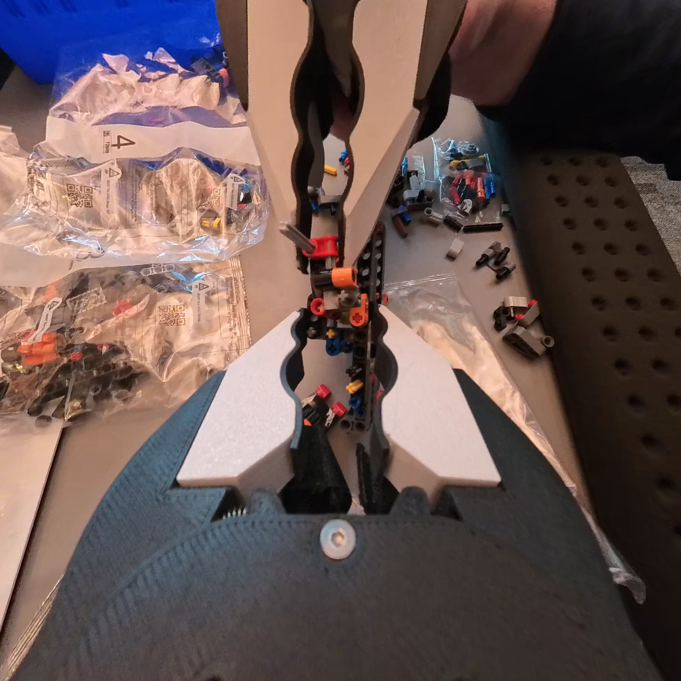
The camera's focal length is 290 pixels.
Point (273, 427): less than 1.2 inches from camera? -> no
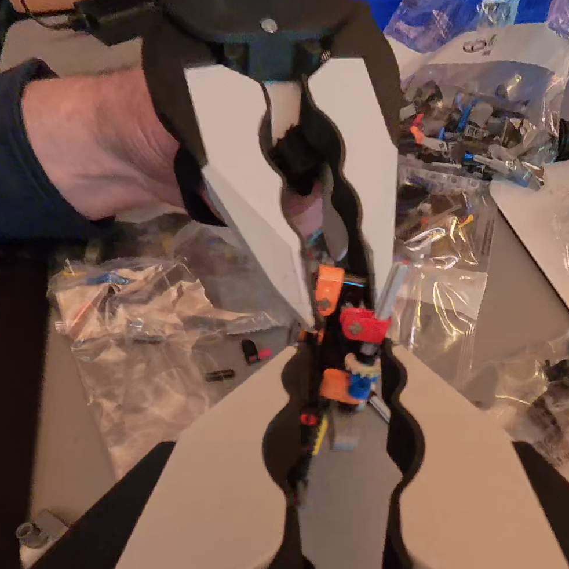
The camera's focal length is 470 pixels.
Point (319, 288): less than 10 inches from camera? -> yes
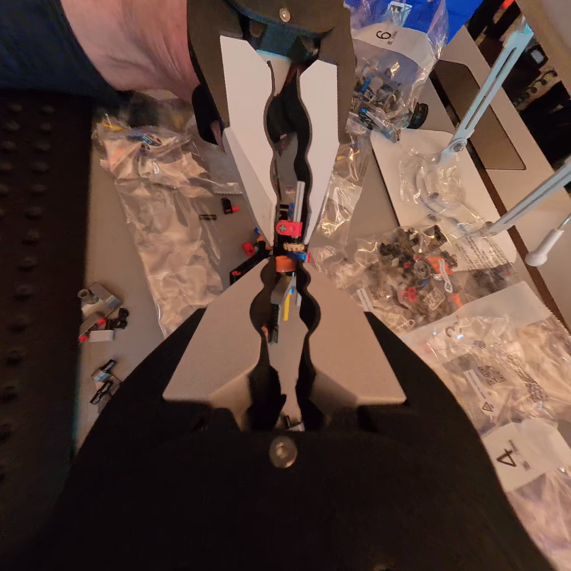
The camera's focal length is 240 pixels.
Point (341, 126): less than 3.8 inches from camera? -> no
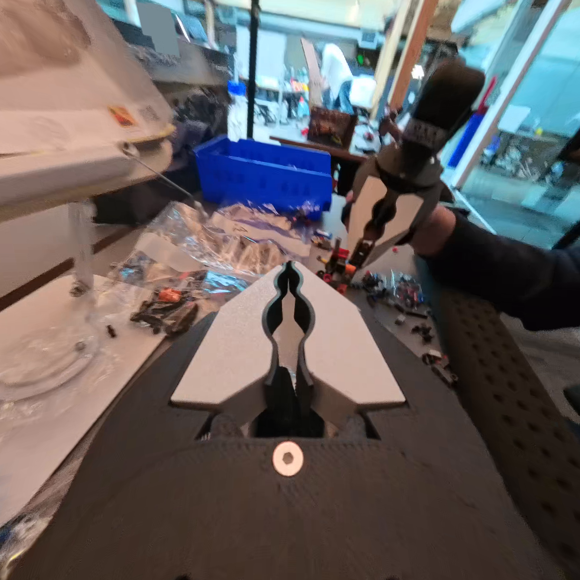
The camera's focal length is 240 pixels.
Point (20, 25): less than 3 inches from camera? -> no
